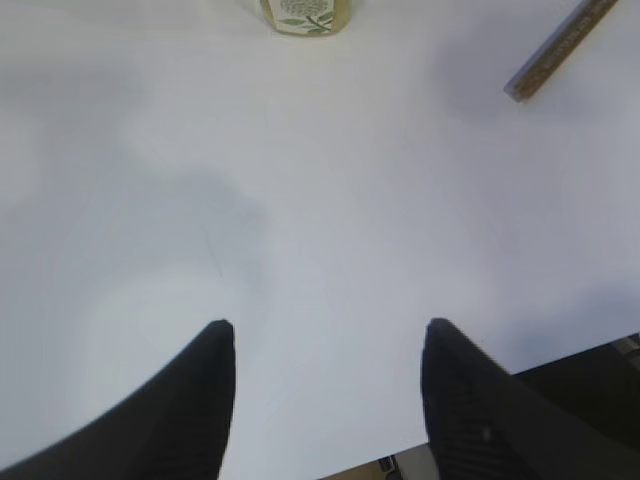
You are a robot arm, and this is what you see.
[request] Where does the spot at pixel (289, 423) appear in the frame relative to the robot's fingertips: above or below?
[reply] below
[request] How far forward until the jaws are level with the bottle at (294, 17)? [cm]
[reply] 22.8 centimetres
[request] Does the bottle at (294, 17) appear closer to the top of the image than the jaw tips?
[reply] yes
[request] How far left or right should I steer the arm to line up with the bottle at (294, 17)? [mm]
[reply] left by 19 millimetres
